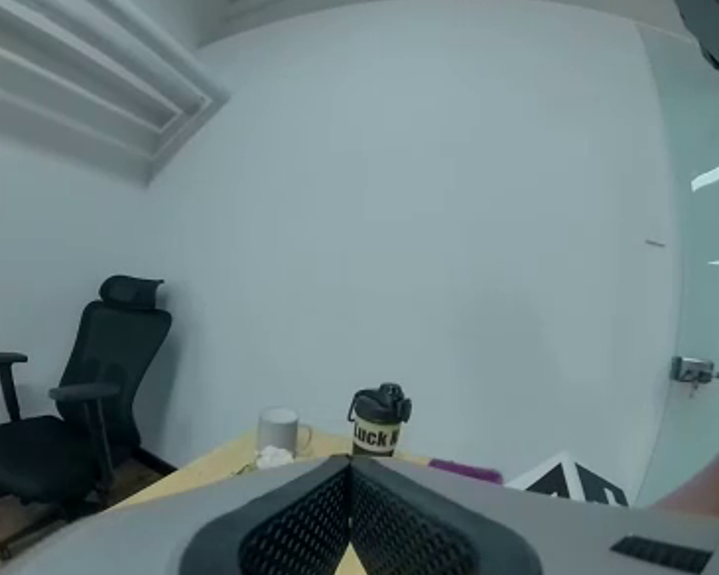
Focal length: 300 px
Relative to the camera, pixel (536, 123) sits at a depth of 94.6cm.
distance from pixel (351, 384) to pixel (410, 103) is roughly 110.8cm
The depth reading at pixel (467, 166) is 100.4cm.
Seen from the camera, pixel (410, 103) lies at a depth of 107.7cm.
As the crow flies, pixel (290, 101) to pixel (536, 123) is 102.4cm.
